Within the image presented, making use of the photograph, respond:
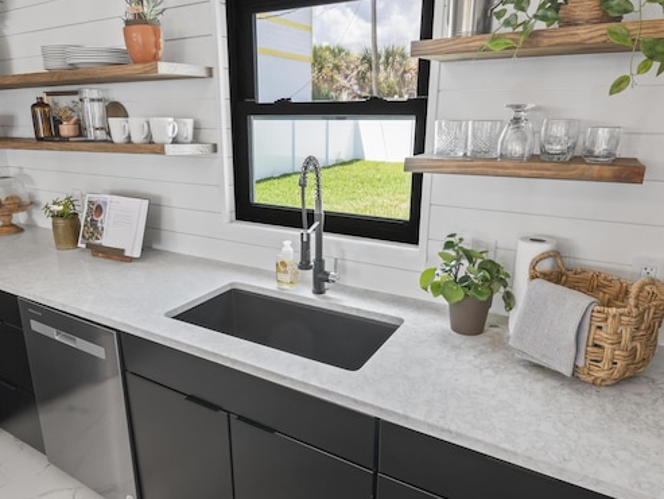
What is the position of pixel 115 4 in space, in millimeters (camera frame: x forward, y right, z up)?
(2062, -966, 1088)

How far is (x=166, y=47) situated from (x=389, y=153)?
1072 mm

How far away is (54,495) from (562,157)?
2.30 meters

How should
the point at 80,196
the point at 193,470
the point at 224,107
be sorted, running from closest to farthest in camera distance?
the point at 193,470
the point at 224,107
the point at 80,196

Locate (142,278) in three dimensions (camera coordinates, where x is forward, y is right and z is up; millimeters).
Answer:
(1905, -778, -118)

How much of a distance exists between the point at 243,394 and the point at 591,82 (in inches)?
51.2

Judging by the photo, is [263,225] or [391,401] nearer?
[391,401]

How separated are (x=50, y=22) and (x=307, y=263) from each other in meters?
1.84

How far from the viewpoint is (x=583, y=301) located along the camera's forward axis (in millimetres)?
1152

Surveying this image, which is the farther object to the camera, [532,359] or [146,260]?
[146,260]

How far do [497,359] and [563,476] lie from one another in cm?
40

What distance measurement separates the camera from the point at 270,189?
213 centimetres

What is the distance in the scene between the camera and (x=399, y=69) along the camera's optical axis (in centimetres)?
170

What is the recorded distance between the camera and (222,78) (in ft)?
6.32

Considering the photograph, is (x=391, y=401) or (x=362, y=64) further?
(x=362, y=64)

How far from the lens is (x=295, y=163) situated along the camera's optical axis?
2139 mm

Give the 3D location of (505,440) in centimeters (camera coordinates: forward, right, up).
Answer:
(100, 36, -39)

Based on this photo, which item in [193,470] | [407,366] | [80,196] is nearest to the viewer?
[407,366]

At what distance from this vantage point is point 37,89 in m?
2.49

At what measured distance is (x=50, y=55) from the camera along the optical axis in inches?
78.1

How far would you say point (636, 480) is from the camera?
909 millimetres

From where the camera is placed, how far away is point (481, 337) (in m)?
1.45

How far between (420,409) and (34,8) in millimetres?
2638
